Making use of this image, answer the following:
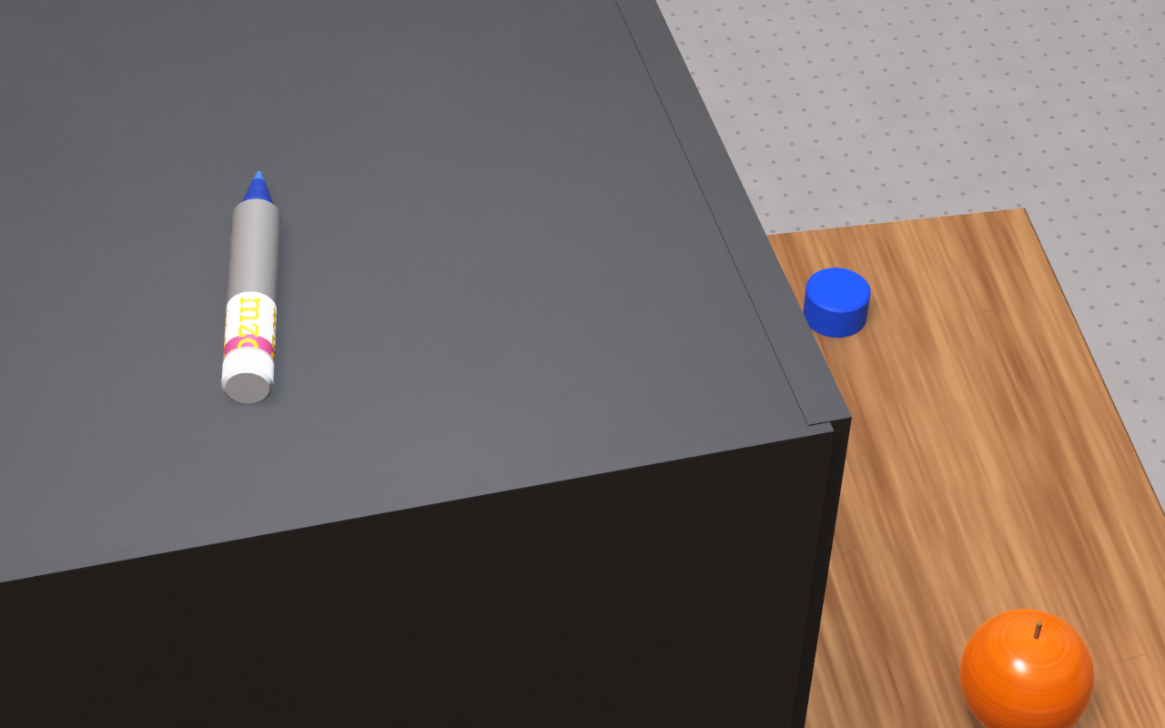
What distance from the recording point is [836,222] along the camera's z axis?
9.367 feet

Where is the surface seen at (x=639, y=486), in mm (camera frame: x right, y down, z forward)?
(16, 34, 700)

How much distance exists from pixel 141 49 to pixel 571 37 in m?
0.138

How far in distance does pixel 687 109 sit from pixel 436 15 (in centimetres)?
9.3

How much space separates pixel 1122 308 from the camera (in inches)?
109.07

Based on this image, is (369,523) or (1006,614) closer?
(369,523)

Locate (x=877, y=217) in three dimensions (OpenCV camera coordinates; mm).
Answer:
(331, -164, 2862)

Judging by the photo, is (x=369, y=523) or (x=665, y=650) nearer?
(x=369, y=523)

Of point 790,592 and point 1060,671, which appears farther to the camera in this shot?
point 1060,671

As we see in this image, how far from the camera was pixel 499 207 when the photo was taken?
767mm

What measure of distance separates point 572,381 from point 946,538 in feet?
1.974

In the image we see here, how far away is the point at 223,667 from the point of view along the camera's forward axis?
2.322 ft

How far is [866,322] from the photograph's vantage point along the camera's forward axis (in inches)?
54.64

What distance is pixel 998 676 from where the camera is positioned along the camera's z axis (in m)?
1.162

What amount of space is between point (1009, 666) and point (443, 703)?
0.478m

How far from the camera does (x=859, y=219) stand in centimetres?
285.9

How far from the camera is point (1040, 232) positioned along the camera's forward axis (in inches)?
112.34

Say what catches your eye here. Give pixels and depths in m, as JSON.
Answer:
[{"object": "marker", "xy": [252, 297], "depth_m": 0.716}]
